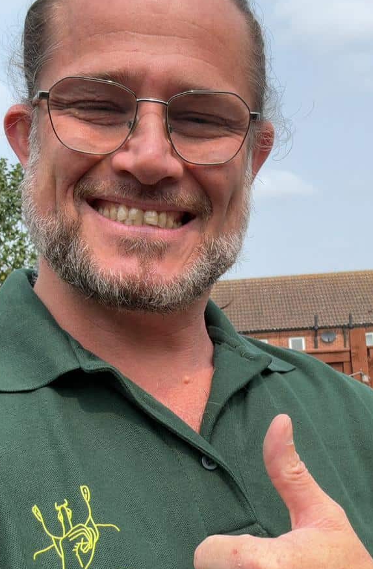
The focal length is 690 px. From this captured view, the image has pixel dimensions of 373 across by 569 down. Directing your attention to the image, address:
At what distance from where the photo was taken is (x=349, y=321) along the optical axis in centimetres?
2707

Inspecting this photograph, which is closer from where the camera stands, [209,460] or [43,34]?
[209,460]

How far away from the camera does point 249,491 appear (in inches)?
50.8

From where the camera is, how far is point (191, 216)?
1.58 meters

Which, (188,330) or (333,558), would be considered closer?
(333,558)

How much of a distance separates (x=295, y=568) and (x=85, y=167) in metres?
0.91

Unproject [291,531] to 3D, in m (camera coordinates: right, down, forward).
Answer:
(0.16, 0.38, 1.03)

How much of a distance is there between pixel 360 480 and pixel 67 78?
1.08 meters

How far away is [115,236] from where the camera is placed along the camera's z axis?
58.5 inches

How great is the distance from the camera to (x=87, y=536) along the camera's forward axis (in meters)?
1.11

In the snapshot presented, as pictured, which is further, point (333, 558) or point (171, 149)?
point (171, 149)

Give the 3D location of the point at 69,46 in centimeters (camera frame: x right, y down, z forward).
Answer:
(-26, -53, 156)

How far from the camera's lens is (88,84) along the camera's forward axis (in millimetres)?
1485

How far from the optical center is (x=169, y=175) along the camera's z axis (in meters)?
1.48

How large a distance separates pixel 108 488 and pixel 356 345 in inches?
220

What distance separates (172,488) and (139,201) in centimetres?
62

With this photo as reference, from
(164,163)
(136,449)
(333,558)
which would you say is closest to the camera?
(333,558)

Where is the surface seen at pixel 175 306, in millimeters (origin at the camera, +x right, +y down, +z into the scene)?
(-25, 49, 1527)

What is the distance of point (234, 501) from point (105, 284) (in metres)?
0.52

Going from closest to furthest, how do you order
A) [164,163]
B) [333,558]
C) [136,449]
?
[333,558] → [136,449] → [164,163]

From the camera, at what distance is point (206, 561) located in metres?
1.01

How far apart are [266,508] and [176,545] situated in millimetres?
219

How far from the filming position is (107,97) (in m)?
1.47
